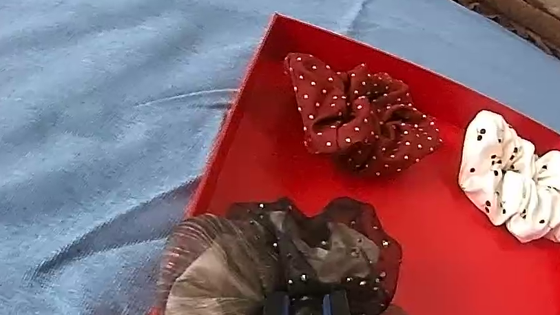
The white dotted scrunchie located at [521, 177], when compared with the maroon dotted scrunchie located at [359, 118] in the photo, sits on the right.
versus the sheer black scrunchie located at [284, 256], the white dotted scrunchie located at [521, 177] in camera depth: farther
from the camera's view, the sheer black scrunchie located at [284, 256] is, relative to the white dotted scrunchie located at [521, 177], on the left.
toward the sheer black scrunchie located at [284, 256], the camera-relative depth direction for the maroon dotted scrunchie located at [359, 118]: closer
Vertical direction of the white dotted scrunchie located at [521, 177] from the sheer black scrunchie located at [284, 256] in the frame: up
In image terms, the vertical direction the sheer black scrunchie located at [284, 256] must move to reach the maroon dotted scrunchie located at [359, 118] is up.
